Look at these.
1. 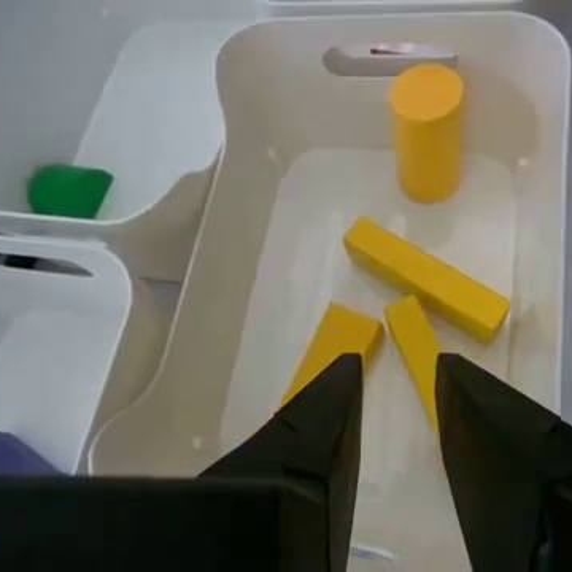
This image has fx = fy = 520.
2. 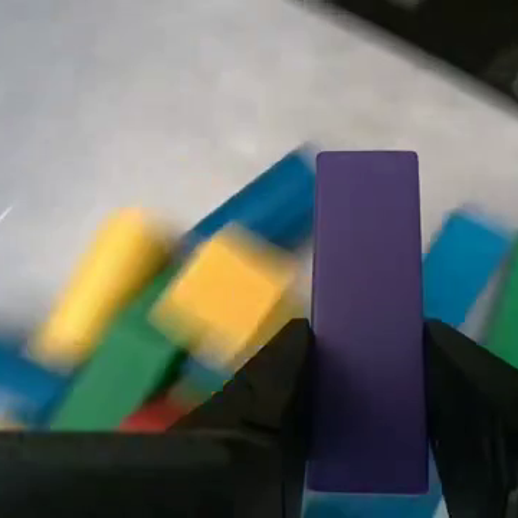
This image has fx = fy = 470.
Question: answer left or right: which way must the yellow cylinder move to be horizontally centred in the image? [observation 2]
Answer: Right.

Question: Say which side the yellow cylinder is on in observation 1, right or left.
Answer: Right.

